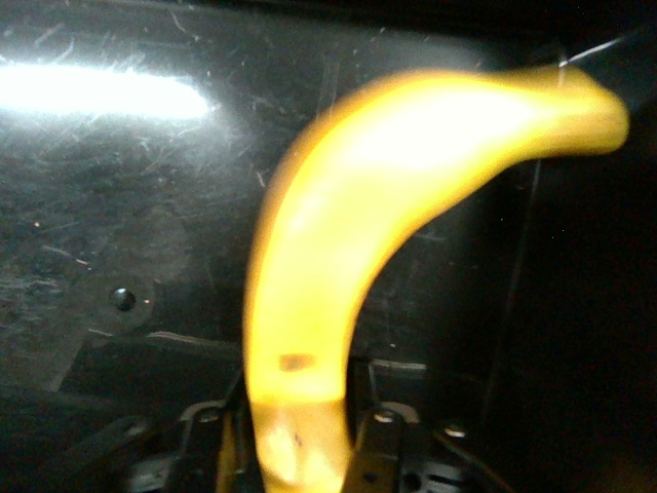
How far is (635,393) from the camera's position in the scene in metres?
0.10

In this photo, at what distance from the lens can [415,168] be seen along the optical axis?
0.10 metres

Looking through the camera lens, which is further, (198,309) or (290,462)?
(198,309)

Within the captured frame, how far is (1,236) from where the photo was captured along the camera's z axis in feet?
0.48

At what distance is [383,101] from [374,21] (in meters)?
0.04

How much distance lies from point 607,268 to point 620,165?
28 millimetres

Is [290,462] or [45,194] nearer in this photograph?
[290,462]

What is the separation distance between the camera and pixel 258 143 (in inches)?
5.41

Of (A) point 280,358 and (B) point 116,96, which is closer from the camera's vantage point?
(A) point 280,358

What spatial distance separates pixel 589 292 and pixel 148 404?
16.6 cm

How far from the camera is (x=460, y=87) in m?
0.11

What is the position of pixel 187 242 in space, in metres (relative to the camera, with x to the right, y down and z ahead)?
(-0.053, -0.003, 0.146)

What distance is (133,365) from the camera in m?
0.16

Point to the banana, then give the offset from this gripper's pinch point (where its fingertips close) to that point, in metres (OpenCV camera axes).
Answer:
(349,258), offset (0.015, -0.060, -0.055)

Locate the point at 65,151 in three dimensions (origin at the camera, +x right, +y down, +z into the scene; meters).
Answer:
(-0.094, -0.035, 0.139)

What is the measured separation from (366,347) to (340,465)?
46mm

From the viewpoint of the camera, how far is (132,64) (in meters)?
0.13

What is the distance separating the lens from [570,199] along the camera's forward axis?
125 mm
